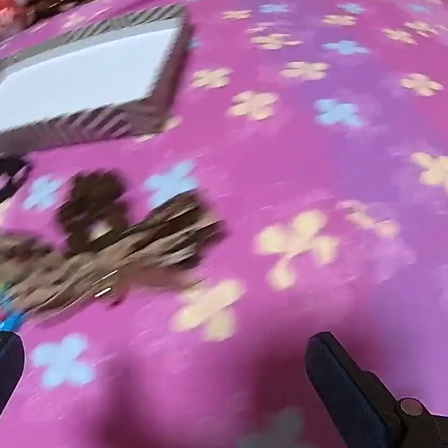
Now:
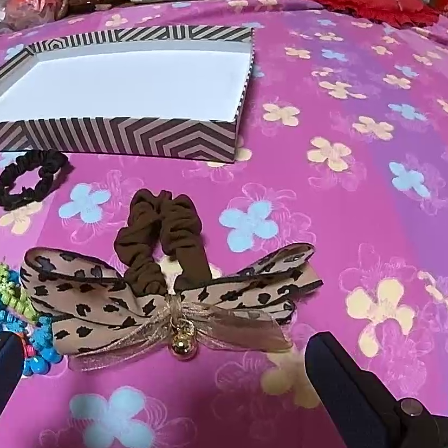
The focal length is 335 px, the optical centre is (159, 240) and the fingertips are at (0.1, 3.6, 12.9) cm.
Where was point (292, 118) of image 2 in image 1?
[221, 79]
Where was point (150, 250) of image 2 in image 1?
[80, 220]
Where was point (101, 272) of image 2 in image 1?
[35, 242]
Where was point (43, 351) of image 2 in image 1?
[11, 314]
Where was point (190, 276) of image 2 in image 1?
[112, 236]
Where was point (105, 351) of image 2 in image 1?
[49, 305]
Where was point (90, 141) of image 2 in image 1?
[44, 140]
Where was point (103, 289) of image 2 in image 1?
[38, 255]
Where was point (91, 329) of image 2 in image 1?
[35, 288]
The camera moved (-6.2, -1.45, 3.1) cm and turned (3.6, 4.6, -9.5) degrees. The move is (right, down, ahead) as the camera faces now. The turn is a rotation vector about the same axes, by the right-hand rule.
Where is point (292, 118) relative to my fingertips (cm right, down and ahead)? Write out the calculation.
Match in image 1: (221, 79)
Lens distortion: too large to triangulate
Estimated depth: about 27.0 cm
Right of the camera: about 12.0 cm
Down from the camera: about -11.0 cm
From the fingertips = (right, down, depth) - fingertips = (12.0, -11.0, 27.0) - (0.1, 3.6, 12.9) = (11.9, -14.6, 14.1) cm
Is that point where the fingertips would close? no
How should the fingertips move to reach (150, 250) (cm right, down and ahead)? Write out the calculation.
Match in image 1: (80, 220)
Lens distortion: small
Corrected for the turn = (80, 220) rotated by (-3.6, -4.6, 9.5) degrees = (54, 226)
Parallax in x = 54 - 150 = -96 px
Pixels from centre = 54 - 159 = -105 px
Depth = (focal length * move right - pixels from centre * move ahead) / parallax = (335 * (-6.2) - (-105) * 3.1) / (-96) = (-2077 - (-325.5)) / (-96) = -1751.5 / (-96) = 18.2 cm
Right of the camera = (x - centre x) * depth / focal length = (150 - 159) * 18.2 / 335 = -0.5 cm
Down from the camera = (y - centre y) * depth / focal length = (250 - 240) * 18.2 / 335 = 0.5 cm
From the fingertips = (right, down, depth) - fingertips = (-0.5, 0.5, 18.2) - (0.1, 3.6, 12.9) = (-0.6, -3.1, 5.3) cm
Is that point where the fingertips would close? no
